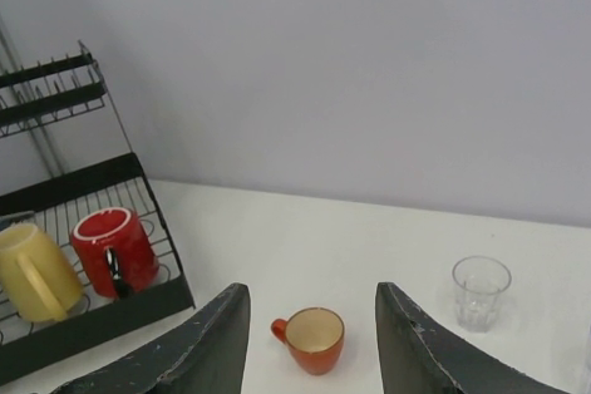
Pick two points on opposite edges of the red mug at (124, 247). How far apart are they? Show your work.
Physical span ≈ 8.3 cm
Opposite edges: (83, 267), (147, 237)
Apparent span = √((147 − 83)² + (267 − 237)²) = 71 px
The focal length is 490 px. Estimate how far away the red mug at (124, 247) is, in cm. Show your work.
Depth = focal length × physical span / apparent span = 490 × 8.3 / 71 = 57.3 cm
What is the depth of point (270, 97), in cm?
75.3
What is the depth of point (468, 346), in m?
0.095
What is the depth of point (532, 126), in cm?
65.7
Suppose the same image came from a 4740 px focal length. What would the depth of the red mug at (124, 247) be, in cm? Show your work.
Depth = focal length × physical span / apparent span = 4740 × 8.3 / 71 = 554.1 cm
